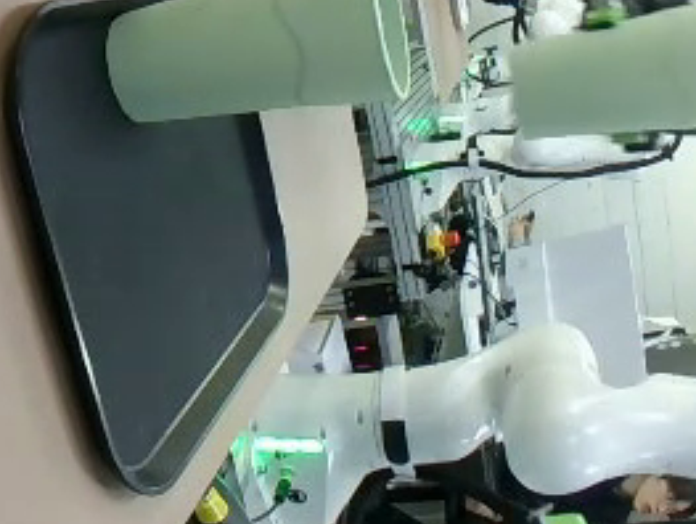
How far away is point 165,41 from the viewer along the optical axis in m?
0.502

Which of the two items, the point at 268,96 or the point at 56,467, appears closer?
the point at 56,467

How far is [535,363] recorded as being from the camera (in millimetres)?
998

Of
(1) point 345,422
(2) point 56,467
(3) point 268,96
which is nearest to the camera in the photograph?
(2) point 56,467

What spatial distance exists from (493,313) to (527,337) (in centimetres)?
184.8

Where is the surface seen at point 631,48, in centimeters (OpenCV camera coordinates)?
(18.6, -13.7, 59.8)

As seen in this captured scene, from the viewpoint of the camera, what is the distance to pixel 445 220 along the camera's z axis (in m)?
2.707

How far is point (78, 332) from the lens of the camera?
1.419 ft

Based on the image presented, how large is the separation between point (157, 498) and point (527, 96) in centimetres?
35.1

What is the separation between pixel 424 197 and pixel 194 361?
2028 mm

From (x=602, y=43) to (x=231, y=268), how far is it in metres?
0.299

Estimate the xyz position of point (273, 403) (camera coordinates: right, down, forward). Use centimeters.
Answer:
(-8.1, 15.8, 105.9)

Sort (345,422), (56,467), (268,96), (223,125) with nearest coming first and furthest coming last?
1. (56,467)
2. (268,96)
3. (223,125)
4. (345,422)

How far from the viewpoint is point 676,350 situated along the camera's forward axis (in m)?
5.755

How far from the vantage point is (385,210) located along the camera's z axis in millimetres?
2459

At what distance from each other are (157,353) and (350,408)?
0.519m

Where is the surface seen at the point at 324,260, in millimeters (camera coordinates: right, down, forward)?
(-23, -1, 935)

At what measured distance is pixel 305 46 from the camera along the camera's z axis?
0.480 m

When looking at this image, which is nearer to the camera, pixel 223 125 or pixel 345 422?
pixel 223 125

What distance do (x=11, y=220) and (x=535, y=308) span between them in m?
2.398

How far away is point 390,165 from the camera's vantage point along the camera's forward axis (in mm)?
2417

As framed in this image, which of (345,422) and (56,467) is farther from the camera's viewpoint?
(345,422)

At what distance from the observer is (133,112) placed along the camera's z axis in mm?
528
